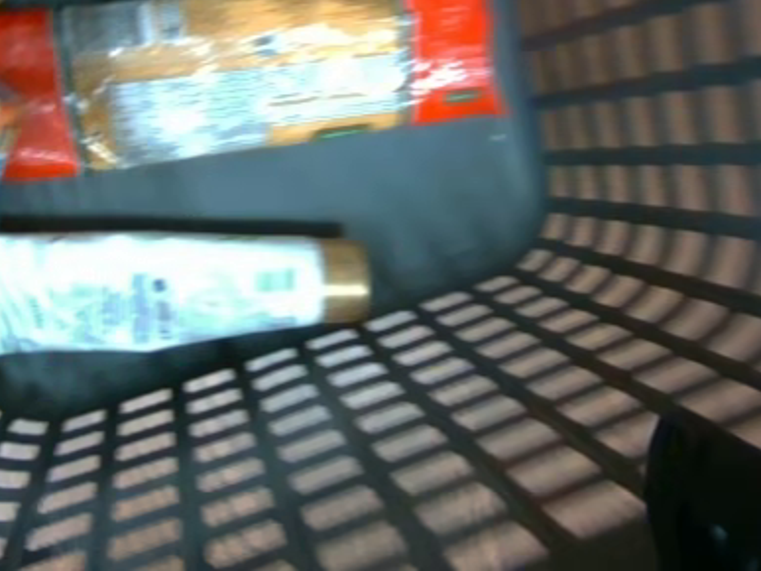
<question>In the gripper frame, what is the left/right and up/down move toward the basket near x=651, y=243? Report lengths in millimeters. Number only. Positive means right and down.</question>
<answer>[175, 82]</answer>
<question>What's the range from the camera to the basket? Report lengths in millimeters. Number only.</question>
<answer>325</answer>
